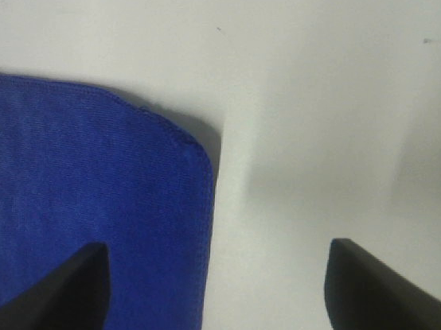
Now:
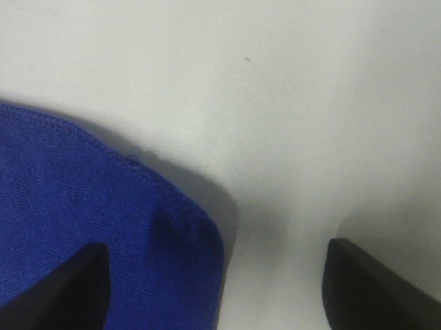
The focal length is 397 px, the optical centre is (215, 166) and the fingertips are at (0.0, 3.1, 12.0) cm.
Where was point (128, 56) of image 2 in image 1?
[137, 36]
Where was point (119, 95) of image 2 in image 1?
[134, 65]
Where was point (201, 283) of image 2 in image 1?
[199, 193]
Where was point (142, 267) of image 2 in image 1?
[157, 188]
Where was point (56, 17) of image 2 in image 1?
[85, 15]
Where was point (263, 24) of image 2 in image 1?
[226, 3]
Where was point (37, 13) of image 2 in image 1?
[72, 14]
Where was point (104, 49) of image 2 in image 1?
[120, 33]
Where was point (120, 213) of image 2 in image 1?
[139, 151]
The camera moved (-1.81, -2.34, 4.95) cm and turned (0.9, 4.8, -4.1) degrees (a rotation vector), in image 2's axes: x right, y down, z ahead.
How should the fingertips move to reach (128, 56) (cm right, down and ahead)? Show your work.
Same point in image 1: (137, 36)
Lens distortion: small
With the camera's turn undone = (137, 36) rotated by (-0.9, -4.8, 4.1) degrees = (112, 34)
Shift in y = 34 − 56 = -22 px
Pixels from centre = 34 − 166 = -132 px
Depth = (focal length × move down − pixels from centre × move ahead) / shift = (397 × (-2.34) − (-132) × 4.95) / (-22) = (-928.98 − (-653.4)) / (-22) = -275.58 / (-22) = 12.5 cm
Right of the camera = (x − centre x) × depth / focal length = (128 − 215) × 12.5 / 397 = -2.7 cm
Down from the camera = (y − centre y) × depth / focal length = (56 − 166) × 12.5 / 397 = -3.5 cm
Offset = (right, down, depth) − fingertips = (-2.7, -3.5, 12.5) − (0.0, 3.1, 12.0) = (-2.7, -6.6, 0.5) cm
Would closing now pinch that exact spot? no
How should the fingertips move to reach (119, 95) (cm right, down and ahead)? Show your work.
Same point in image 1: (134, 65)
Lens distortion: small
With the camera's turn undone = (134, 65) rotated by (-0.9, -4.8, 4.1) degrees = (107, 63)
Shift in y = 63 − 95 = -32 px
Pixels from centre = 63 − 166 = -103 px
Depth = (focal length × move down − pixels from centre × move ahead) / shift = (397 × (-2.34) − (-103) × 4.95) / (-32) = (-928.98 − (-509.85)) / (-32) = -419.13 / (-32) = 13.1 cm
Right of the camera = (x − centre x) × depth / focal length = (119 − 215) × 13.1 / 397 = -3.2 cm
Down from the camera = (y − centre y) × depth / focal length = (95 − 166) × 13.1 / 397 = -2.3 cm
Offset = (right, down, depth) − fingertips = (-3.2, -2.3, 13.1) − (0.0, 3.1, 12.0) = (-3.2, -5.4, 1.1) cm
Would closing now pinch that exact spot? no
